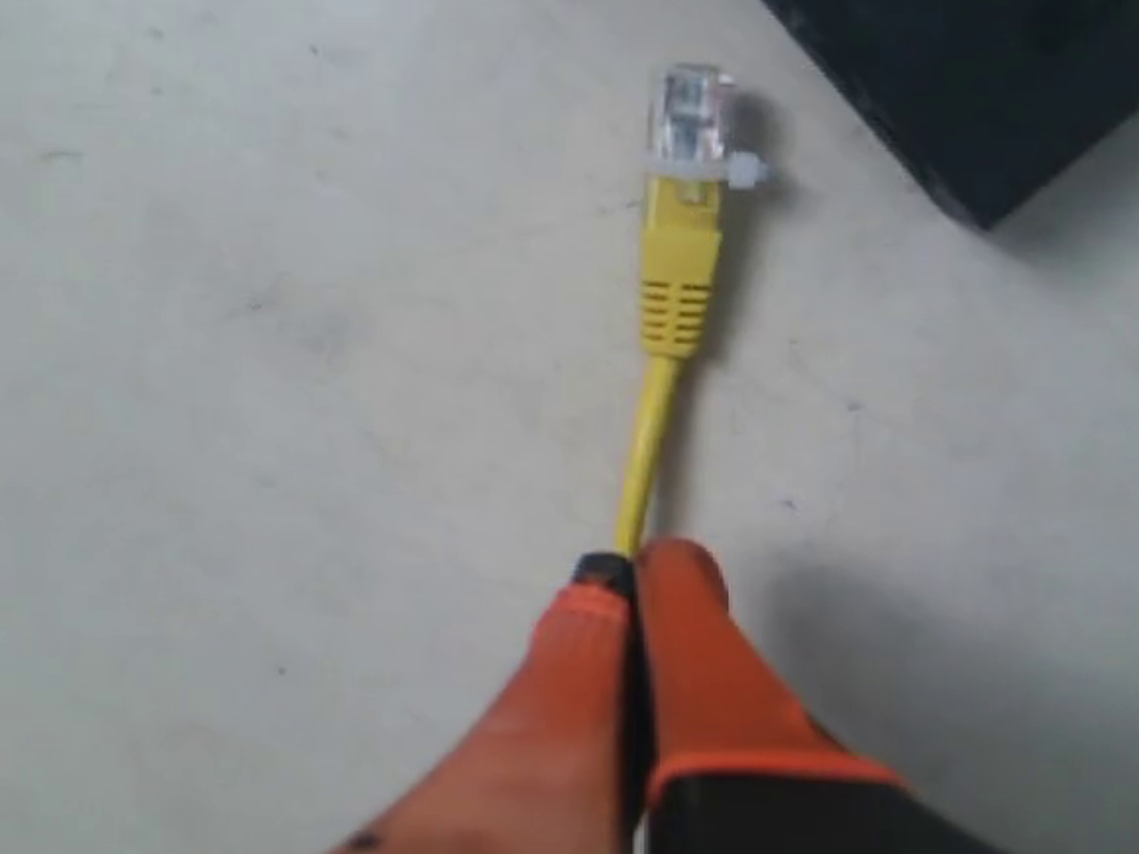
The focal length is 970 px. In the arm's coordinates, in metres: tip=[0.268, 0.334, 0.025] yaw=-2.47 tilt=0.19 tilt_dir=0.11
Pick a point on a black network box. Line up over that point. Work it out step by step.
Black network box: pixel (992, 53)
Where the gripper would land: (668, 525)
Error right in the image ≈ 0.037 m
Error up in the image ≈ 0.070 m
Image right, in the arm's axes = (cos(yaw), sin(yaw)) = (cos(-2.47), sin(-2.47)) = (-0.783, -0.622)
Image up, in the arm's axes = (-sin(yaw), cos(yaw)) = (0.622, -0.783)
Move = error right × image right + error up × image up = 0.037 × (-0.783, -0.622) + 0.070 × (0.622, -0.783) = (0.015, -0.078) m
New position = tip + move = (0.268, 0.334) + (0.015, -0.078) = (0.283, 0.256) m
Length of the move = √(0.015² + (-0.078)²) = 0.079 m
Lined up before moving (within 0.02 m)? 0.079 ≥ 0.02, so no
